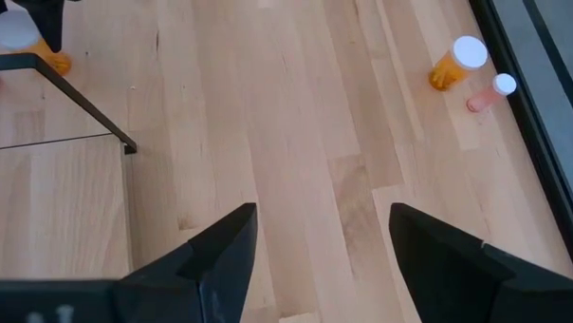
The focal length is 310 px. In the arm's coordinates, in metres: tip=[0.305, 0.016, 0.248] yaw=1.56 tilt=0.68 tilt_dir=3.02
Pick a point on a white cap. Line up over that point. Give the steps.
White cap: at (470, 52)
Going straight down, the gripper lands at: (282, 256)
Gap right in the picture ≈ 0.224 m
Gap up in the picture ≈ 0.242 m
Picture right, in the arm's axes = (cos(yaw), sin(yaw)) = (cos(1.56), sin(1.56)) = (0.011, 1.000)
Picture up, in the arm's axes = (-sin(yaw), cos(yaw)) = (-1.000, 0.011)
Move = gap right * picture right + gap up * picture up = 0.224 * (0.011, 1.000) + 0.242 * (-1.000, 0.011) = (-0.240, 0.227) m
Target = tip + move = (0.305, 0.016) + (-0.240, 0.227) = (0.065, 0.243) m
Distance to move = sqrt((-0.240)^2 + 0.227^2) = 0.330 m
Lined up before moving (within 0.02 m)? 0.330 >= 0.02, so no
